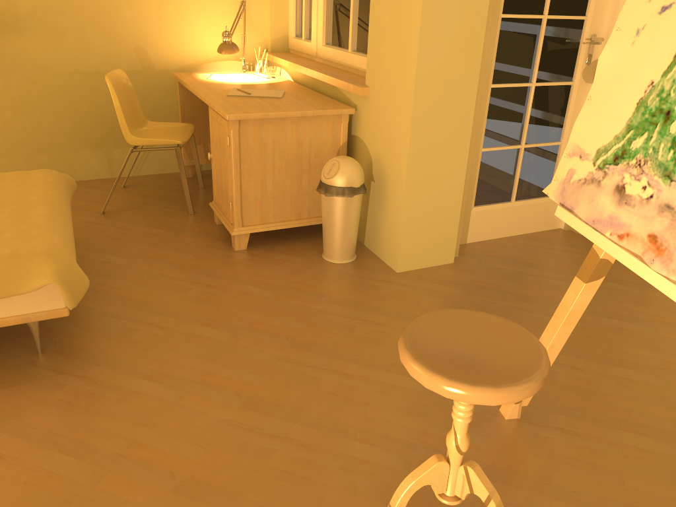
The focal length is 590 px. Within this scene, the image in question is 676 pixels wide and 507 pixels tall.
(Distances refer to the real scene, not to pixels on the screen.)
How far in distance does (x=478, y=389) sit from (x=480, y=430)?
767mm

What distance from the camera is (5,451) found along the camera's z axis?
1737 millimetres

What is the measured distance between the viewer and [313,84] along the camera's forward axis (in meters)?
3.56

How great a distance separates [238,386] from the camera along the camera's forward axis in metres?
2.06

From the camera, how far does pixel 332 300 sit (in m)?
2.65

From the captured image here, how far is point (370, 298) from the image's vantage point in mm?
2681

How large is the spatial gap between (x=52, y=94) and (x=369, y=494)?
3.31 metres

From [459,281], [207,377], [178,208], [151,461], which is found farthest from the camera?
[178,208]

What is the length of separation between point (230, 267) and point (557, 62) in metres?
2.01

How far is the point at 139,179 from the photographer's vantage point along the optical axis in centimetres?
411

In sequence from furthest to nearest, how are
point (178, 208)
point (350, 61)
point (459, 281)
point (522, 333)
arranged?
point (178, 208), point (350, 61), point (459, 281), point (522, 333)

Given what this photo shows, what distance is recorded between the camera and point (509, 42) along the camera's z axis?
2909mm

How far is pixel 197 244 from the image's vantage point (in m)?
3.14

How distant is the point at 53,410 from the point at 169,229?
5.08 feet

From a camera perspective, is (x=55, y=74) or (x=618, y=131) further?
(x=55, y=74)

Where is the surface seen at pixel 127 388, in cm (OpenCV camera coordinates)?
(-73, 47, 203)

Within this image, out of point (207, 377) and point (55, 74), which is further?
point (55, 74)

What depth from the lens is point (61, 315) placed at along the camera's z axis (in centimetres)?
210

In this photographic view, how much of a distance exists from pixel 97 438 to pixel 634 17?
6.41ft

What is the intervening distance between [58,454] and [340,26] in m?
2.72

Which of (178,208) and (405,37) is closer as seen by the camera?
(405,37)

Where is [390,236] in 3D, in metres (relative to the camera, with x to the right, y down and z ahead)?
(0.26, -0.09, 2.94)

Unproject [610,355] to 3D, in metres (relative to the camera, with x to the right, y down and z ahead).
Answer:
(1.09, 0.41, 2.33)
